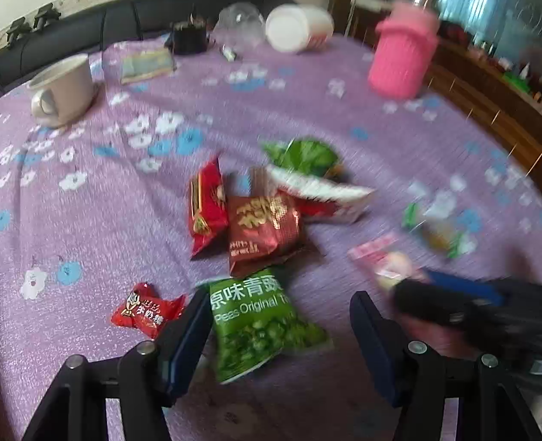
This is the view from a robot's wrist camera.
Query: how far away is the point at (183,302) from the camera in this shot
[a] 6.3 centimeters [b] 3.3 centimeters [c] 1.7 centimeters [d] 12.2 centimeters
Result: [d] 12.2 centimeters
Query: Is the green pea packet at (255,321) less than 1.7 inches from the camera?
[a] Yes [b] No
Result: [b] No
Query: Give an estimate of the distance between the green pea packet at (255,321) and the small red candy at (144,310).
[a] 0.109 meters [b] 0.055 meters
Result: [b] 0.055 meters
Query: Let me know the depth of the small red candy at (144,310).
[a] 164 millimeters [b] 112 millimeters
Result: [b] 112 millimeters
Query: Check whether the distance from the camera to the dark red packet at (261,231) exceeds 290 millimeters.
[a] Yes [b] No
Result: [b] No
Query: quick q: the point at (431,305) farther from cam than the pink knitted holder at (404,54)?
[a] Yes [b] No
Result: [b] No
